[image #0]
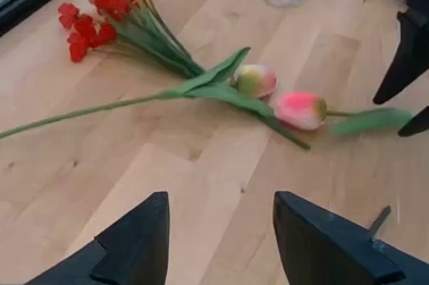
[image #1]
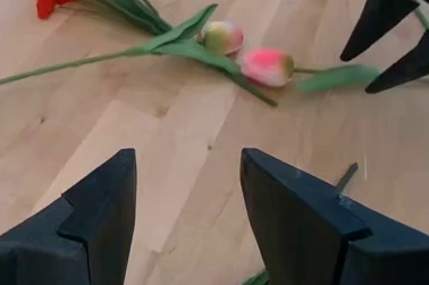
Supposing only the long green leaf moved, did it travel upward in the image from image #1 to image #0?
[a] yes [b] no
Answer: [b]
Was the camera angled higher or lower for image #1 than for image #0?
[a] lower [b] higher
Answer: [a]
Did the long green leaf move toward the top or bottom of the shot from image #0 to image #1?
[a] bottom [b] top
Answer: [b]
